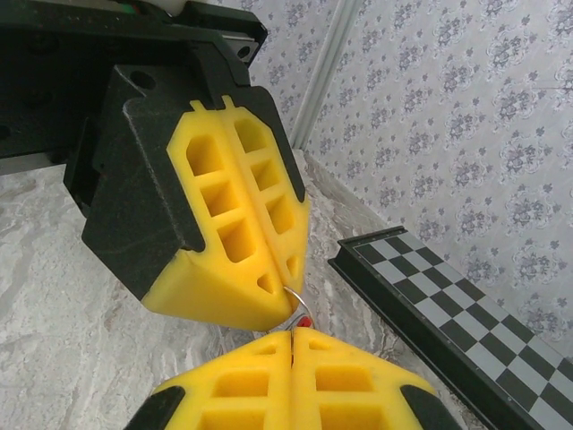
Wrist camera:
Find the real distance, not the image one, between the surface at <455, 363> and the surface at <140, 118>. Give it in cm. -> They're about 45.2 cm apart.
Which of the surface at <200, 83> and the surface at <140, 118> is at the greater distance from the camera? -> The surface at <200, 83> is farther.
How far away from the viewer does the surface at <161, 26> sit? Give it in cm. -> The camera is 9.8 cm from the surface at <161, 26>.
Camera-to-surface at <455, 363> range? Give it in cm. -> 41.2 cm or so.
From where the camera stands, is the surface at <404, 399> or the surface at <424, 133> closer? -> The surface at <404, 399> is the nearer one.
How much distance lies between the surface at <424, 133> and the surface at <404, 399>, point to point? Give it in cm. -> About 70.0 cm, straight-line.
